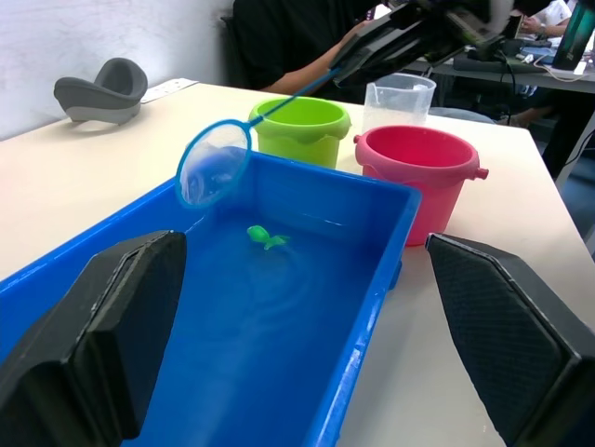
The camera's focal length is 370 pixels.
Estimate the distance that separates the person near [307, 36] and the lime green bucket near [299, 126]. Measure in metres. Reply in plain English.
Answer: ~0.740 m
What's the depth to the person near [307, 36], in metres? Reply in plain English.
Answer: About 0.955 m from the camera.
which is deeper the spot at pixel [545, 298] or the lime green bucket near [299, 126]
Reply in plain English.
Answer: the lime green bucket near [299, 126]
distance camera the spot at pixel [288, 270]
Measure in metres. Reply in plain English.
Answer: Looks like 0.296 m.
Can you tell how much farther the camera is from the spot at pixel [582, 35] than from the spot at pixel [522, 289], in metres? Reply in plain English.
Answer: The gap is 0.931 m.
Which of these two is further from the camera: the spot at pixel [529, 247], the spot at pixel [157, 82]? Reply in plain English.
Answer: The spot at pixel [157, 82], by depth.
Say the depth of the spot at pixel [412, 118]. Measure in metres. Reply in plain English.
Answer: Looks like 0.370 m.
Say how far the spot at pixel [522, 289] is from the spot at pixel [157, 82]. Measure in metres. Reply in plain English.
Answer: Somewhere around 0.882 m.
